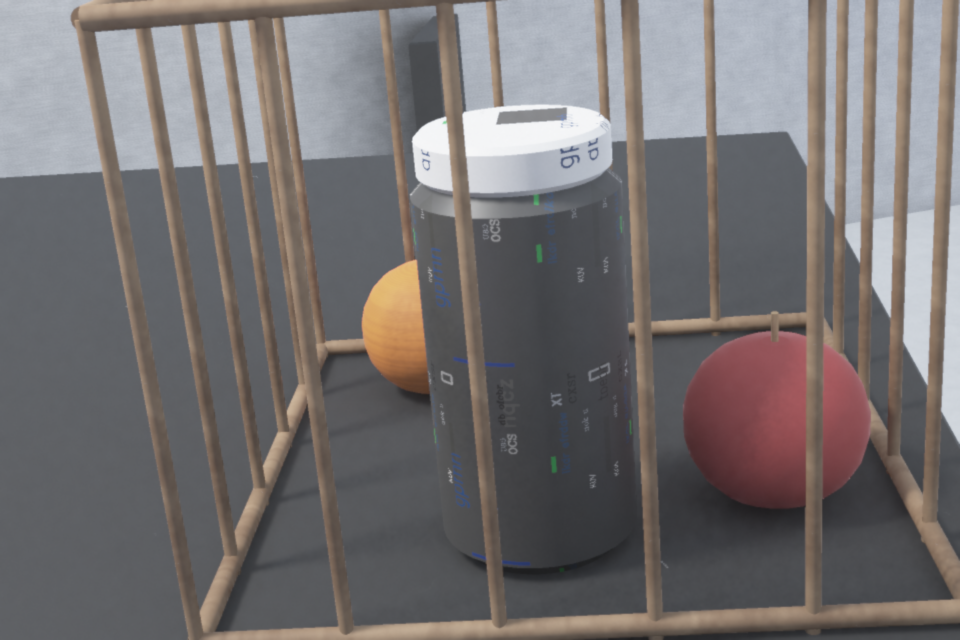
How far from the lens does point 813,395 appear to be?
1.198 ft

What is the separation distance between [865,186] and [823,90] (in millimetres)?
165

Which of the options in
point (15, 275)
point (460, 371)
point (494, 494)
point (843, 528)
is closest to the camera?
point (494, 494)

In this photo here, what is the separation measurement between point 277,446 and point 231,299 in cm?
8.2

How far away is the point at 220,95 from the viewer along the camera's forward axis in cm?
321.7

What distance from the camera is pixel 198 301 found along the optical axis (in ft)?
2.379

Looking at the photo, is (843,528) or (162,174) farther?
(843,528)

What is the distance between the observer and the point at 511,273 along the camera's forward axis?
0.393 m

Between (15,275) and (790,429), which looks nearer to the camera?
(790,429)

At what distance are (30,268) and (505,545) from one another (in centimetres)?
48.6

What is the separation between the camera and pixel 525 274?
393 millimetres

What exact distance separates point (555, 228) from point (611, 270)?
0.091ft

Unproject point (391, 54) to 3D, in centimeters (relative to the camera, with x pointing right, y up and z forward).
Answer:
(-3.8, 11.5, 57.9)

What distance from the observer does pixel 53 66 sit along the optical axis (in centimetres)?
309.1

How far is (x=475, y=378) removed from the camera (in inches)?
14.49

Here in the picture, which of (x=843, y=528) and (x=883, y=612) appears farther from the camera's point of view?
(x=843, y=528)

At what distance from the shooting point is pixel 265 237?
0.831m

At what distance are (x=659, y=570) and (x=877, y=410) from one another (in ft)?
0.593

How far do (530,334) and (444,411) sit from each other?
44mm

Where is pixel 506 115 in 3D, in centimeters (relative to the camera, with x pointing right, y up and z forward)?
(0.8, 6.5, 42.5)

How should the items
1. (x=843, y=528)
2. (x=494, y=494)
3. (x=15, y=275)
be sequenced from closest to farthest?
(x=494, y=494)
(x=843, y=528)
(x=15, y=275)

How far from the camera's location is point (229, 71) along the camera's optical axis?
19.17 inches

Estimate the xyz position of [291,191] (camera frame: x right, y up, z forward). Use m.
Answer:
(-0.050, 0.034, 0.352)
